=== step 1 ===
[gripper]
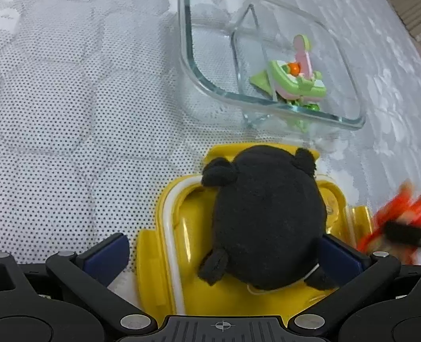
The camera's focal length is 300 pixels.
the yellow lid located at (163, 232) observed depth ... 0.18 m
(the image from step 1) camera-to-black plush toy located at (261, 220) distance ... 0.14 m
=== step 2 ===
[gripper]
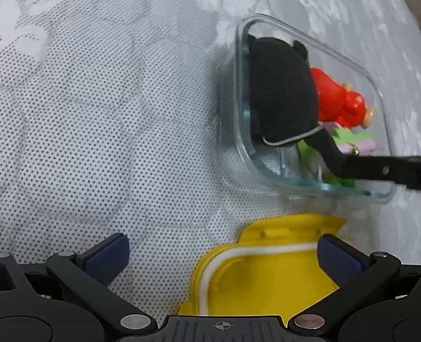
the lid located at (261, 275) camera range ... 0.20 m
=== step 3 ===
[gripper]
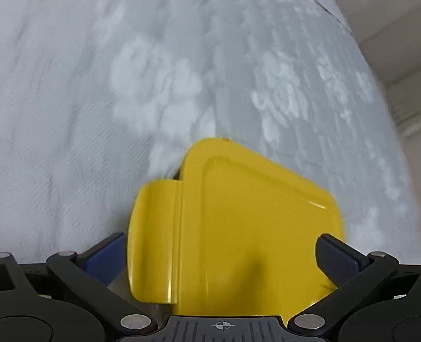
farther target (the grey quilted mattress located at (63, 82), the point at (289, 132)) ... the point at (289, 132)
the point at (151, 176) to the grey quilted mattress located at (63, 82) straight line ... 0.10 m
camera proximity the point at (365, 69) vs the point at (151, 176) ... the point at (151, 176)
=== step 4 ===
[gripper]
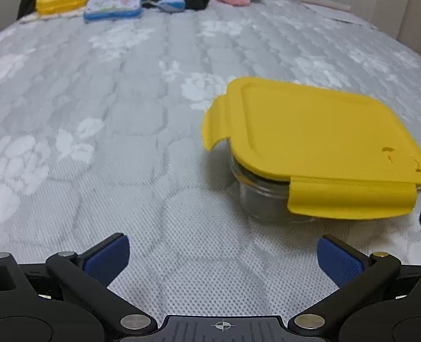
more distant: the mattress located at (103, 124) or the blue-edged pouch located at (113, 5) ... the blue-edged pouch
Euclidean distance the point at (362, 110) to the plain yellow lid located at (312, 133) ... 0.09 m
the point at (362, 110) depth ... 0.27 m
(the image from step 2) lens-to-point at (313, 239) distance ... 0.23 m
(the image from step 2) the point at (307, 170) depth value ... 0.24 m
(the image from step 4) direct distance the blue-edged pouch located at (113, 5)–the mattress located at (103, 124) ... 0.48 m
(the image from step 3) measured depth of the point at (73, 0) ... 0.23 m
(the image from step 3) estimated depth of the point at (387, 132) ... 0.73 m
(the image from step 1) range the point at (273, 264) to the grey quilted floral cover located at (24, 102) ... 0.18 m
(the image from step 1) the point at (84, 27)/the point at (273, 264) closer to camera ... the point at (273, 264)
